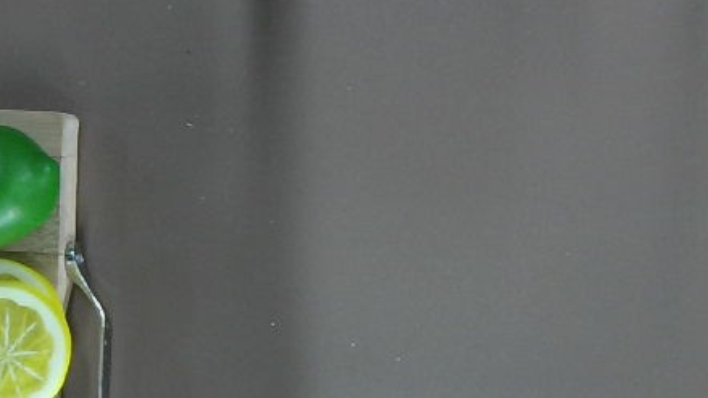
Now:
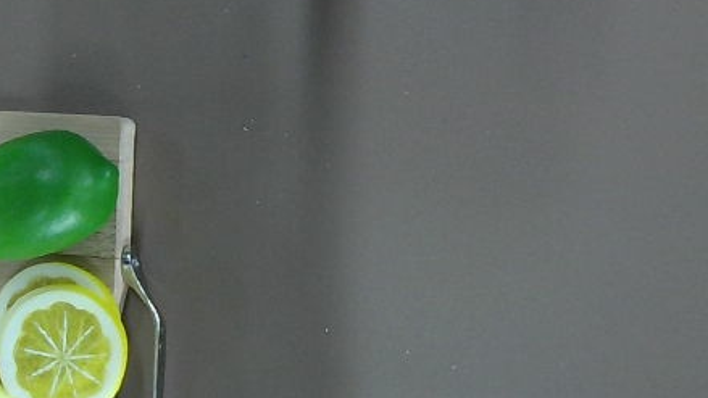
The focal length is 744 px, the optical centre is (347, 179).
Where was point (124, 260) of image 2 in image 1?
[68, 256]
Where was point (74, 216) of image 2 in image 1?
[14, 212]
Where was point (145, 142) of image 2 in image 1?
[89, 138]
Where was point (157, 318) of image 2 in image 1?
[102, 314]
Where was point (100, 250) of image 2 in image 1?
[43, 246]
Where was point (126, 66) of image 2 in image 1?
[70, 63]
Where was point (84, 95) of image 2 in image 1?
[27, 92]
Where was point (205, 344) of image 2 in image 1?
[151, 339]
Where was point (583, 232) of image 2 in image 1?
[522, 224]
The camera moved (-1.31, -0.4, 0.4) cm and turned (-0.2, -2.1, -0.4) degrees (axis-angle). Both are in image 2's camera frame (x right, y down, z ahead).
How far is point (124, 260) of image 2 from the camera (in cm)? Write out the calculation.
Same point in image 1: (68, 256)
Lens distortion: small
Corrected for the turn = (68, 256) rotated by (0.2, 2.1, 0.4) degrees = (98, 251)
Shift in x = 98 − 124 = -26 px
Pixels from centre = 98 − 347 = -249 px
Depth = (focal length × move right − pixels from centre × move ahead) / shift = (744 × (-1.31) − (-249) × 0.4) / (-26) = (-974.64 − (-99.6)) / (-26) = -875.04 / (-26) = 33.7 cm
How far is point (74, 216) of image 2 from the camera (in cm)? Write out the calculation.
Same point in image 1: (14, 212)
Lens distortion: small
Corrected for the turn = (14, 212) rotated by (0.2, 2.1, 0.4) degrees = (46, 207)
Shift in x = 46 − 74 = -28 px
Pixels from centre = 46 − 347 = -301 px
Depth = (focal length × move right − pixels from centre × move ahead) / shift = (744 × (-1.31) − (-301) × 0.4) / (-28) = (-974.64 − (-120.4)) / (-28) = -854.24 / (-28) = 30.5 cm
